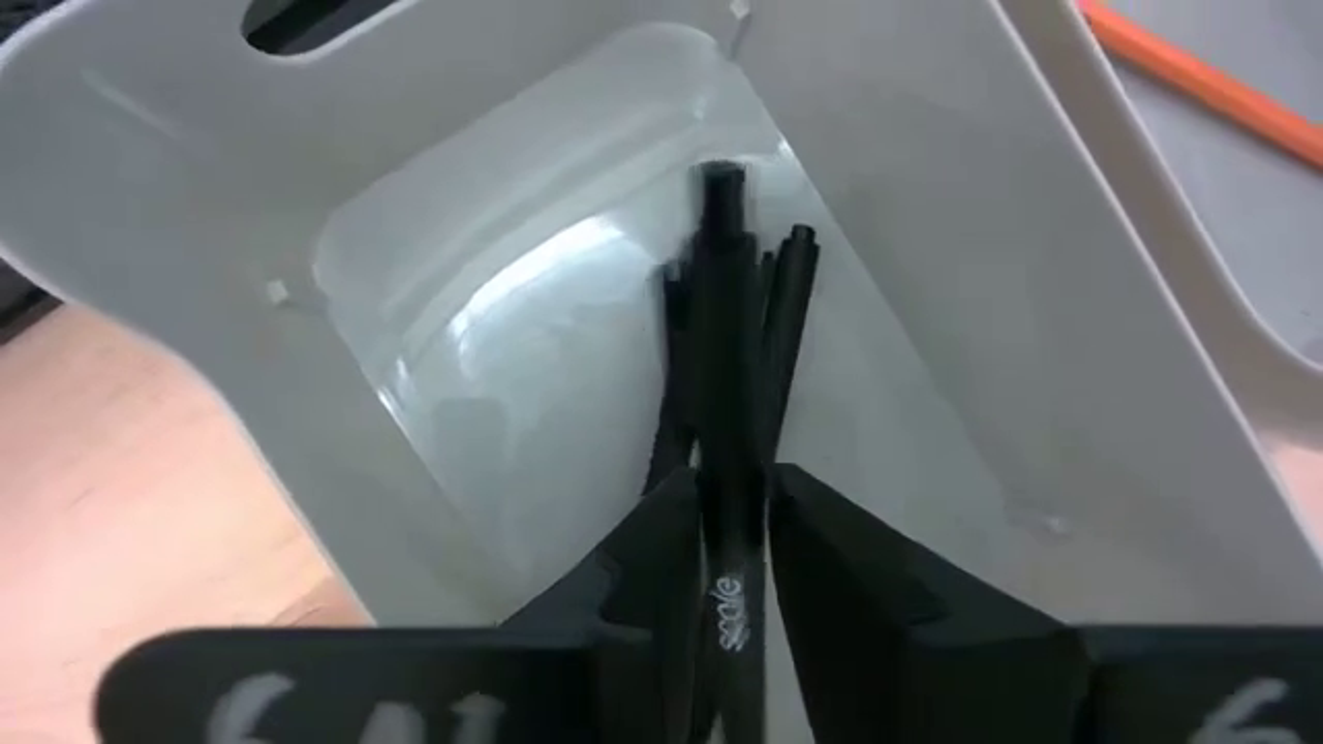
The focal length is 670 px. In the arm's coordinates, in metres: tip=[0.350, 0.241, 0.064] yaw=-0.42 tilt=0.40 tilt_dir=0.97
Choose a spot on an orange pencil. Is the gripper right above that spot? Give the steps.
Orange pencil: pixel (1127, 40)
Where the gripper would land: (730, 497)
Gap right in the image: about 0.115 m
Gap up in the image: about 0.112 m
Image right, in the arm's axes = (cos(yaw), sin(yaw)) = (cos(-0.42), sin(-0.42)) = (0.913, -0.408)
Image up, in the arm's axes = (-sin(yaw), cos(yaw)) = (0.408, 0.913)
Move = gap right * image right + gap up * image up = 0.115 * (0.913, -0.408) + 0.112 * (0.408, 0.913) = (0.151, 0.055) m
Goal = tip + move = (0.350, 0.241) + (0.151, 0.055) = (0.501, 0.296) m
Length of the move = sqrt(0.151^2 + 0.055^2) = 0.161 m
Lined up (within 0.02 m)? 0.161 >= 0.02, so no
